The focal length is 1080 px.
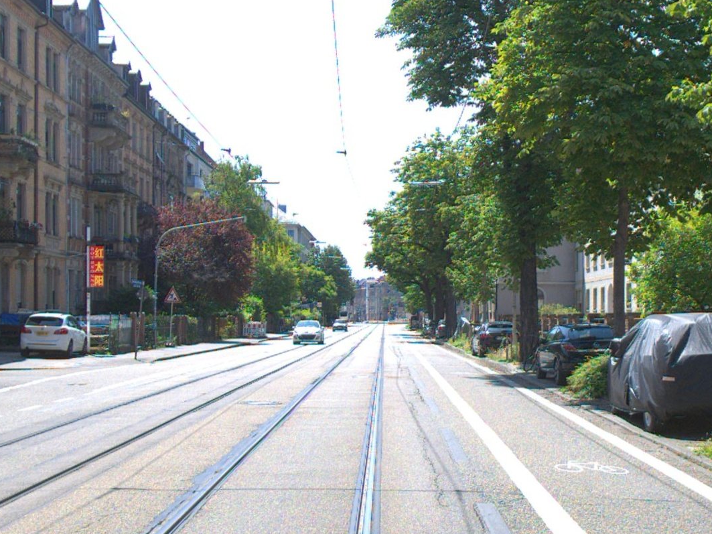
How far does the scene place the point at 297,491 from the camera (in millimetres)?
9761

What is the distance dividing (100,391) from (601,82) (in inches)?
482

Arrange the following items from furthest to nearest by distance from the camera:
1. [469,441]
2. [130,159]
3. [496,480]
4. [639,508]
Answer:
[130,159] > [469,441] > [496,480] > [639,508]

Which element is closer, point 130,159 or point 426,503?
point 426,503

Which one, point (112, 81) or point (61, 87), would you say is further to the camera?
point (112, 81)

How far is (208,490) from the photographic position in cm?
974

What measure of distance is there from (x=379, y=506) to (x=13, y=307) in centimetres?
4505

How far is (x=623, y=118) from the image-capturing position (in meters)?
20.2

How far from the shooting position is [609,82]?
20372 millimetres

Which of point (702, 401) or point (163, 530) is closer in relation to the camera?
point (163, 530)

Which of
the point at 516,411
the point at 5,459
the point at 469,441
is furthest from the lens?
the point at 516,411

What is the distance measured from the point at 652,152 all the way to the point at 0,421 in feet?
40.2

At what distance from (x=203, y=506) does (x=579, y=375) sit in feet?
49.5

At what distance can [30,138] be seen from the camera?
50.1m

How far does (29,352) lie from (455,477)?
33.1 meters

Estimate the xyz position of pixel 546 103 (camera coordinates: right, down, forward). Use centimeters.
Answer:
(395, -323, 2241)

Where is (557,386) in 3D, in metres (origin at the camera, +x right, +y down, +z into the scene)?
(4.84, 2.73, 25.63)

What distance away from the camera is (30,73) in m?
53.8

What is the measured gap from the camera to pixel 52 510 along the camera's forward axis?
28.6 feet

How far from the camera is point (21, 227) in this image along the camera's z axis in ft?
161

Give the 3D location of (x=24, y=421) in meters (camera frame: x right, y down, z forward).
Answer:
(-4.96, 2.22, 16.47)

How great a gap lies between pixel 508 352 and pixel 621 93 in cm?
1965

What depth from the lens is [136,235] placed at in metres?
67.4
